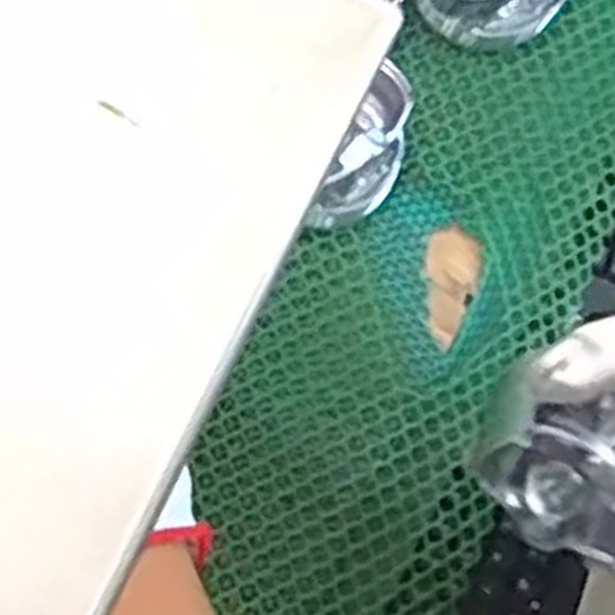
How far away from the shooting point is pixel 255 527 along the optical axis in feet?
1.68

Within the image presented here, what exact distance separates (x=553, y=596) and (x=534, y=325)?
0.528 feet

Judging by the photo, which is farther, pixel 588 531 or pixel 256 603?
pixel 256 603

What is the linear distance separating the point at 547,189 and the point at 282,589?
0.25 m

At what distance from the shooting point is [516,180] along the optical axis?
1.838ft

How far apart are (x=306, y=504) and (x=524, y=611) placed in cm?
16.7

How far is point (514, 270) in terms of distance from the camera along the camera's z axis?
0.56 meters

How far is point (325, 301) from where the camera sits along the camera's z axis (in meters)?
0.53

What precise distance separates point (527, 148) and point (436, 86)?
0.06 meters

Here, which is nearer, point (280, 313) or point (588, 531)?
point (588, 531)

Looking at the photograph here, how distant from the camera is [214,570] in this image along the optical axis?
50.8 centimetres

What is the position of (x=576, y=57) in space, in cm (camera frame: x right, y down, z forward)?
(14.3, -13.6, 57.8)

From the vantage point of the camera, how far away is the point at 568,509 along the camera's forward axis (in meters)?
0.46

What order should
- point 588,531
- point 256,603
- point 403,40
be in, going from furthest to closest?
point 403,40 → point 256,603 → point 588,531

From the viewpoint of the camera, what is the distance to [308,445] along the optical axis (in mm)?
522

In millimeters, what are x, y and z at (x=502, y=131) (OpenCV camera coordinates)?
(101, -94, 562)

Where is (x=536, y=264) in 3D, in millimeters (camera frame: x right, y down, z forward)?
(117, -23, 560)

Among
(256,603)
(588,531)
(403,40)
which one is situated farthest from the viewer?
(403,40)

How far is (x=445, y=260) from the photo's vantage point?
54.6 centimetres

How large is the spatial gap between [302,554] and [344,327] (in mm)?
111

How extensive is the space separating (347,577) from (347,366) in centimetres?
10.0

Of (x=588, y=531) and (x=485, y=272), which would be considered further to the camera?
(x=485, y=272)

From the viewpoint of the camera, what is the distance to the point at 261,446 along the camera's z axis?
51.7cm
